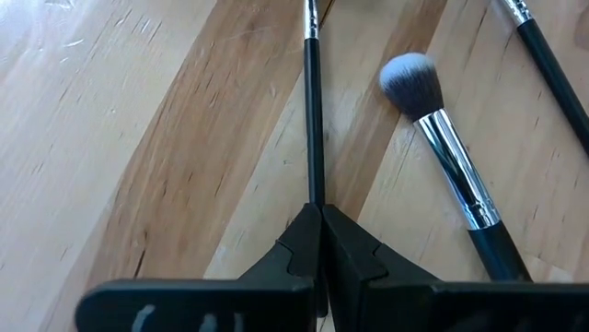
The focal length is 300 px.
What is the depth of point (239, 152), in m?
0.097
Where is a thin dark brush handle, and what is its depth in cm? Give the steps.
Location: (500, 256)
Endpoints: (483, 264), (515, 248)
Span in the image = √((515 - 483)² + (264 - 248)²) = 36 px
Actual span ≈ 1.1 cm
Distance from the camera = focal length · actual span / span in the image = 300 · 1.1 / 36 = 9.2 cm
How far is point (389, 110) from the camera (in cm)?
9.8
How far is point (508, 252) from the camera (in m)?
0.091
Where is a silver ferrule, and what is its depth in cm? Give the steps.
Location: (434, 124)
Endpoints: (429, 115), (487, 227)
Span in the image = √((487 - 429)² + (227 - 115)²) = 126 px
Actual span ≈ 3.9 cm
Distance from the camera = focal length · actual span / span in the image = 300 · 3.9 / 126 = 9.3 cm
